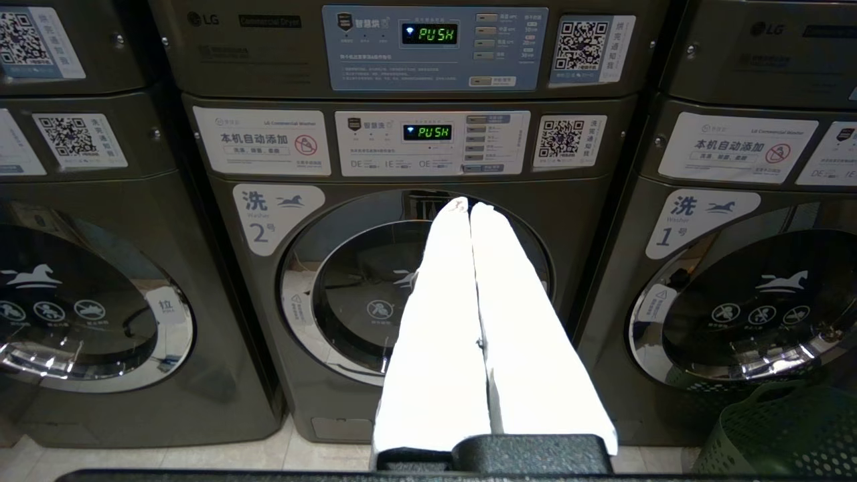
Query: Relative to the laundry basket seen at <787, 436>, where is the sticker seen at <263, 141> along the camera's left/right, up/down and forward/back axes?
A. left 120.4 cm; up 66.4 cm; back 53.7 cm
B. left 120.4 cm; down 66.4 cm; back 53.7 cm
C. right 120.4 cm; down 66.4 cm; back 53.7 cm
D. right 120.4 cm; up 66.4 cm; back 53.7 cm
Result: A
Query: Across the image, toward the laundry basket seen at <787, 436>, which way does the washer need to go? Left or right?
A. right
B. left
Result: A
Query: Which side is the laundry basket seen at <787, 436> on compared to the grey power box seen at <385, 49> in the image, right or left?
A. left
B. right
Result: B
